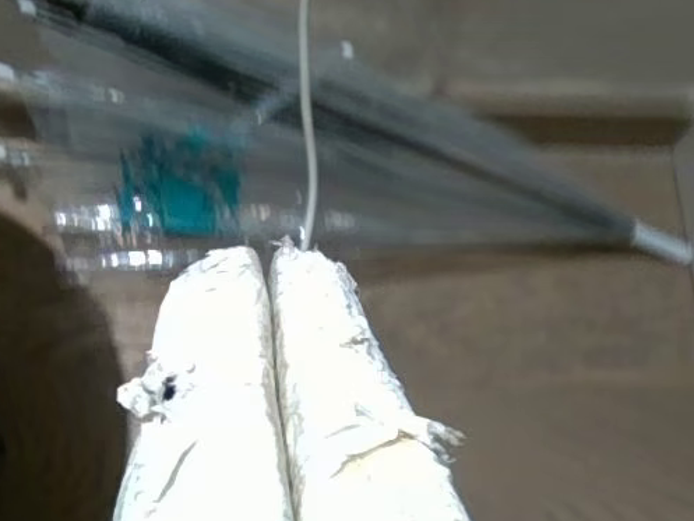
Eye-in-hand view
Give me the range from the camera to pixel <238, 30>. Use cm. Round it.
69 cm.

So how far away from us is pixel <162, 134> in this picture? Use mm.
688 mm.

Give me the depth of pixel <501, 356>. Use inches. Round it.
32 in.

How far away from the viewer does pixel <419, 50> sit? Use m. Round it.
0.80 m.

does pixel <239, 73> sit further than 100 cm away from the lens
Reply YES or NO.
NO.

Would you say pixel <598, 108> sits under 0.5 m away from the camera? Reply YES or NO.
NO.

